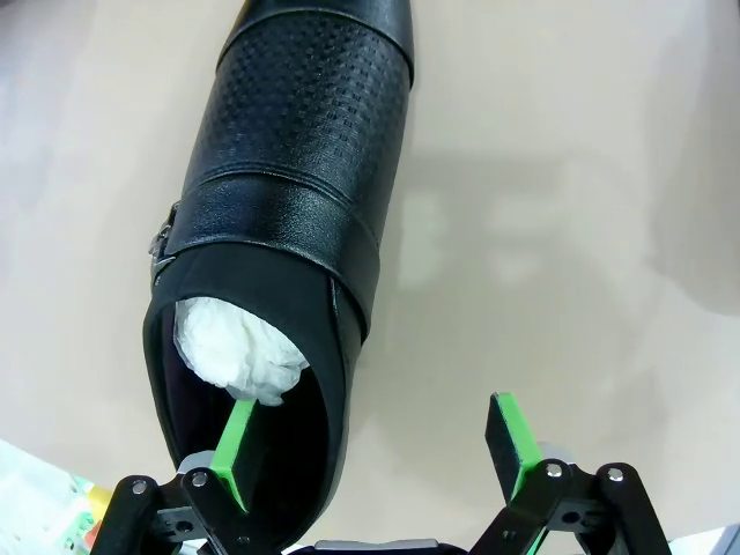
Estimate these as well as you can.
- white paper pixel: (236, 353)
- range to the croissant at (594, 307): Croissant not found.
- depth of the surface at (628, 74): 161 millimeters.
